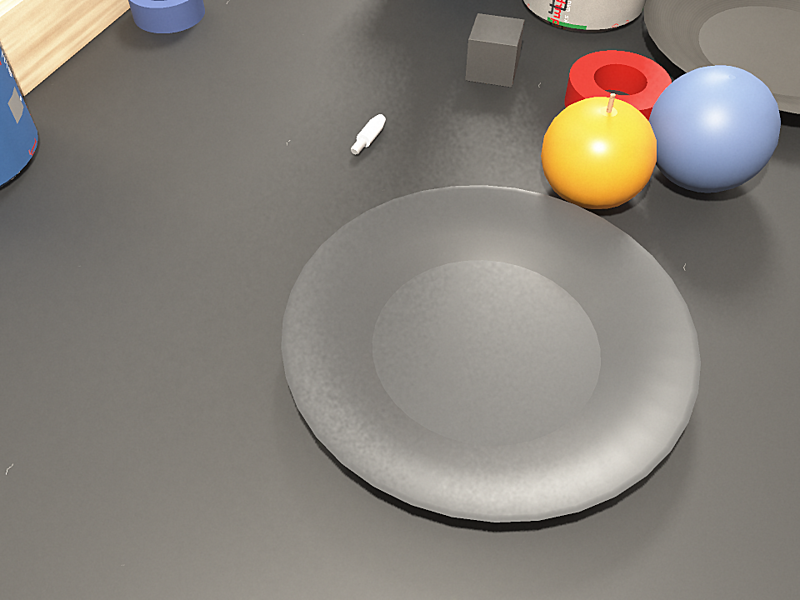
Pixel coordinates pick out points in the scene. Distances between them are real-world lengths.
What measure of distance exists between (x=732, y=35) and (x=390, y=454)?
1.295ft

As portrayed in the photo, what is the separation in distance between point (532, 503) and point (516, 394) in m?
0.06

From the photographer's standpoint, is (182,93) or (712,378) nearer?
(712,378)

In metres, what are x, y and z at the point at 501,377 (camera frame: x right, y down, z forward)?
(0.046, 0.035, 0.358)

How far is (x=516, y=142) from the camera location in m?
0.47

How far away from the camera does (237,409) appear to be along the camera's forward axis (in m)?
0.35

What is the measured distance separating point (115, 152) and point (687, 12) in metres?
0.39

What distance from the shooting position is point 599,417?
1.117ft

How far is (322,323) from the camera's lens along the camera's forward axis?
366 millimetres

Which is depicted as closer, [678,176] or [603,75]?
[678,176]

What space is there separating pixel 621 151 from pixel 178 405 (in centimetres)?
24.5

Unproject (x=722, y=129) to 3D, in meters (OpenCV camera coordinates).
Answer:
(0.161, -0.085, 0.392)

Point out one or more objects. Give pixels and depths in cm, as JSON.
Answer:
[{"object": "plug", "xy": [368, 133], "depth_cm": 46.1}, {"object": "ball", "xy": [714, 128], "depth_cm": 39.3}]

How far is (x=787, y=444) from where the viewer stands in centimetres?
34.1

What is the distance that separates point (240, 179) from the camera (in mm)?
448

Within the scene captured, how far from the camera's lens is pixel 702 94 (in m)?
0.40

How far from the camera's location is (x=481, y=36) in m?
0.49

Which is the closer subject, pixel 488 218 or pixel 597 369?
pixel 597 369
